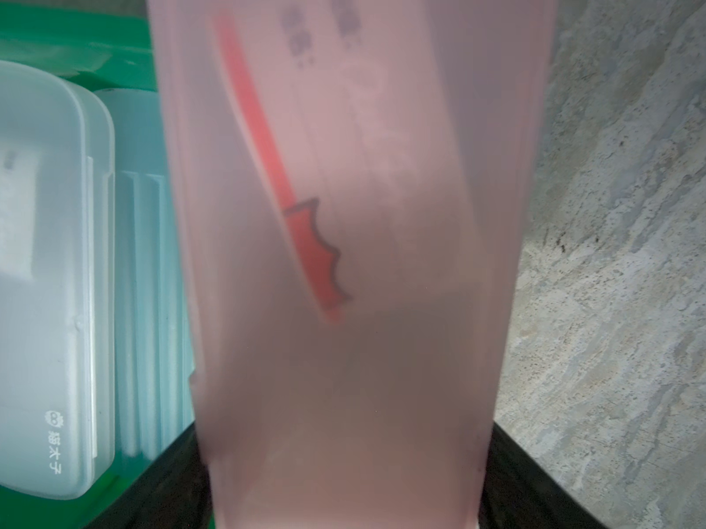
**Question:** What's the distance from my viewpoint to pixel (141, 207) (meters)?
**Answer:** 0.148 meters.

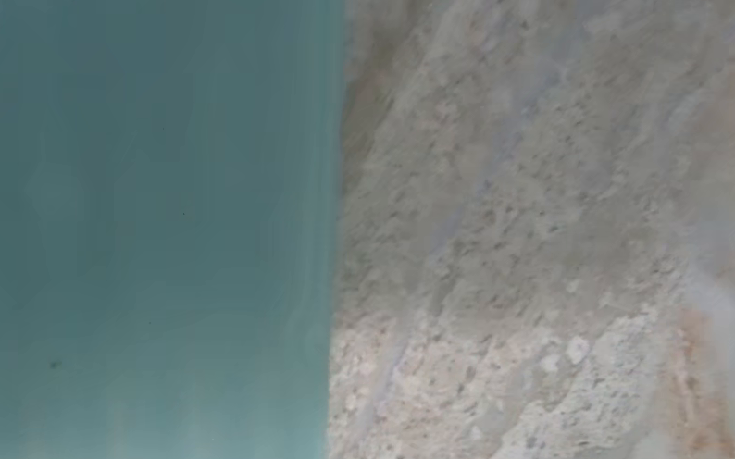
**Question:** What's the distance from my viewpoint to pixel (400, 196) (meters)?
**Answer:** 0.140 meters.

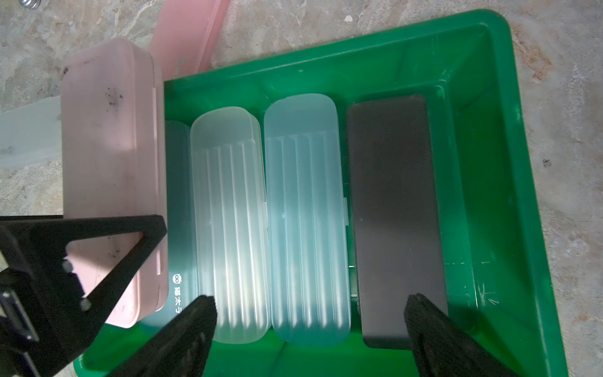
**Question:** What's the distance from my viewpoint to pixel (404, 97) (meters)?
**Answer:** 0.183 meters.

